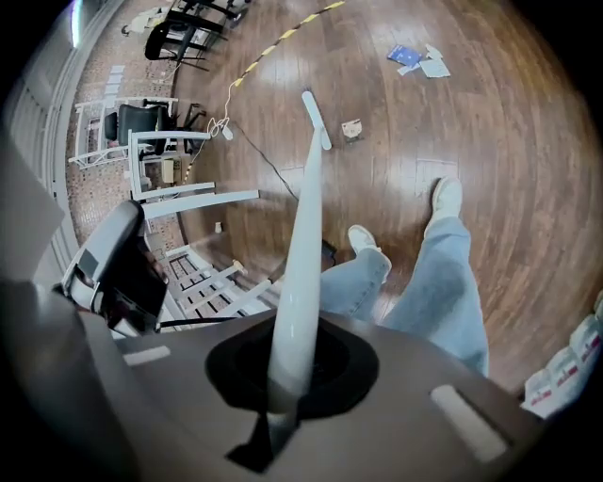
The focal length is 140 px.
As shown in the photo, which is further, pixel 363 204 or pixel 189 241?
pixel 189 241

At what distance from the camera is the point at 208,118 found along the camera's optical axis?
1062 millimetres

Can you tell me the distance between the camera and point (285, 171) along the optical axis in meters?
0.760

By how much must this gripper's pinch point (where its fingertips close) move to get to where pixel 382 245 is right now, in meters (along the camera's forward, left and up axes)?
(0.471, -0.381, 0.020)

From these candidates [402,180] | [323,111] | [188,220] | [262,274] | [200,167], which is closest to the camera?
[402,180]

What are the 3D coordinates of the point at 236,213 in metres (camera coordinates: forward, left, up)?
(1.191, 0.553, 0.218)

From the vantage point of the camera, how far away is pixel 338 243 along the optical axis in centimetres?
70.8

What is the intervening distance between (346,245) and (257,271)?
89.0cm

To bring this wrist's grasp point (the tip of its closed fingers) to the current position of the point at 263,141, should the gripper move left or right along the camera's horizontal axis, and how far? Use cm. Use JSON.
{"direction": "left", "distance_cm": 21.3}

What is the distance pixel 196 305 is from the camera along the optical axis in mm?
1416

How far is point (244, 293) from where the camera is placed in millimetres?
1638

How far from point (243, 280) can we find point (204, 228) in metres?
0.986

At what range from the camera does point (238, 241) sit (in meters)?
1.311

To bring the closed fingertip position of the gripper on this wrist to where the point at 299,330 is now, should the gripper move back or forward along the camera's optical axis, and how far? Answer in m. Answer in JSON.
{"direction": "back", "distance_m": 0.030}

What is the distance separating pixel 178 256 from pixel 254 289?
290.8 cm

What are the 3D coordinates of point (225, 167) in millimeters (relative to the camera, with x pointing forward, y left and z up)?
(1090, 636, 618)

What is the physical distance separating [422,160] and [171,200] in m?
1.054

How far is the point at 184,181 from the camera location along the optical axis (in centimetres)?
194.5

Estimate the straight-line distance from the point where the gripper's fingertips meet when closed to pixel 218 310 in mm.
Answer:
1950

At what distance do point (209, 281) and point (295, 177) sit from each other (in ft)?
4.119

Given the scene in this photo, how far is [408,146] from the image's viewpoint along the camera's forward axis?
0.397 m

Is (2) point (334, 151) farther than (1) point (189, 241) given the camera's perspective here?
No

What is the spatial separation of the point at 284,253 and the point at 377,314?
0.700m

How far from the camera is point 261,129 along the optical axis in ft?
2.475

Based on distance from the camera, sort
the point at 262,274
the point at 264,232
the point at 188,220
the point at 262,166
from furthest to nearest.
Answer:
the point at 188,220, the point at 262,274, the point at 264,232, the point at 262,166

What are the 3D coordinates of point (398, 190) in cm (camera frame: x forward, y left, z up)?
(47.7, -38.9, 18.5)

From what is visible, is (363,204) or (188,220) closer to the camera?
(363,204)
